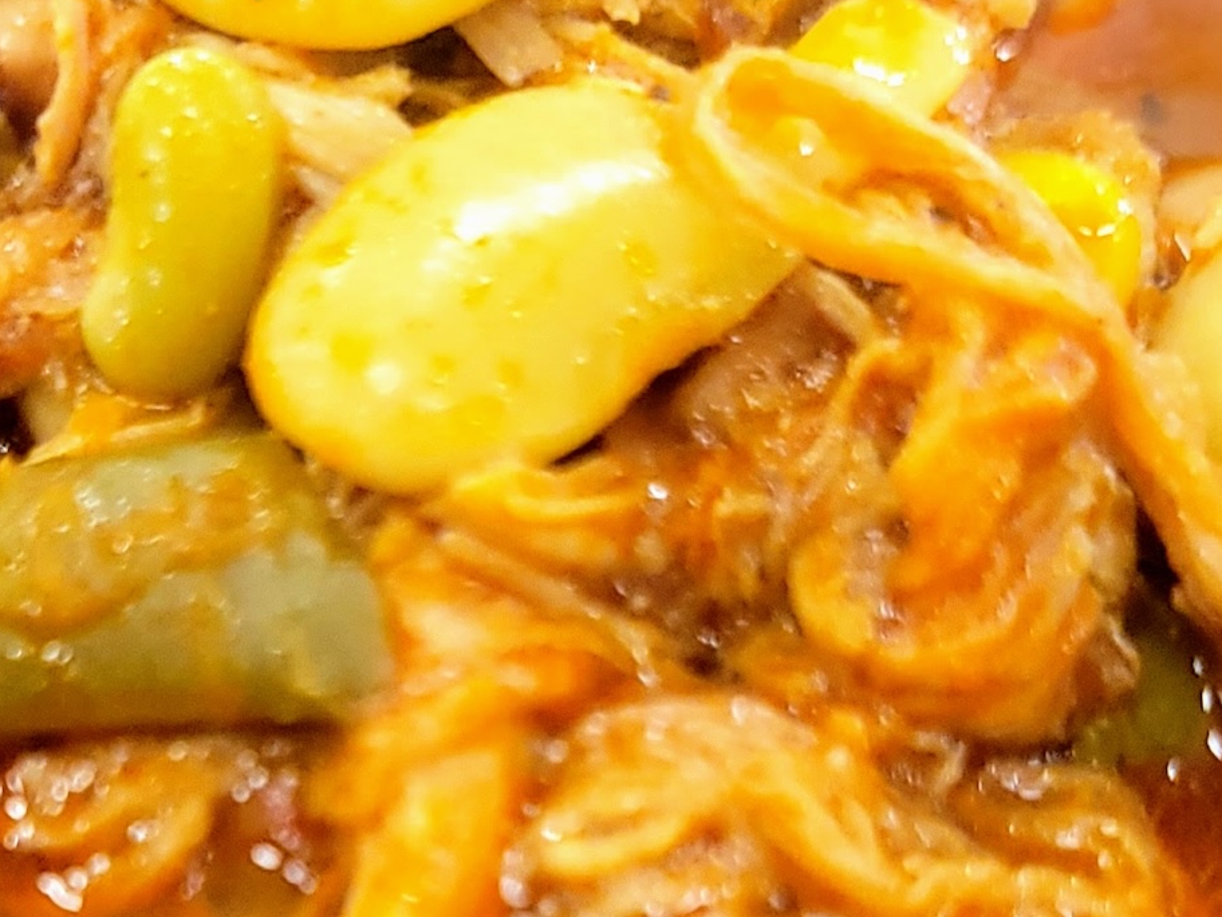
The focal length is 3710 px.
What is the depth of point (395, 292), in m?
0.160
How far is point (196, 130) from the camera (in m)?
0.164
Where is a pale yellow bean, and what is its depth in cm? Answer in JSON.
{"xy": [501, 286], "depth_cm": 16.0}
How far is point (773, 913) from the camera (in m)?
0.162
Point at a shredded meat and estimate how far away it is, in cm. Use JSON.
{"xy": [1219, 519], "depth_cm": 16.4}
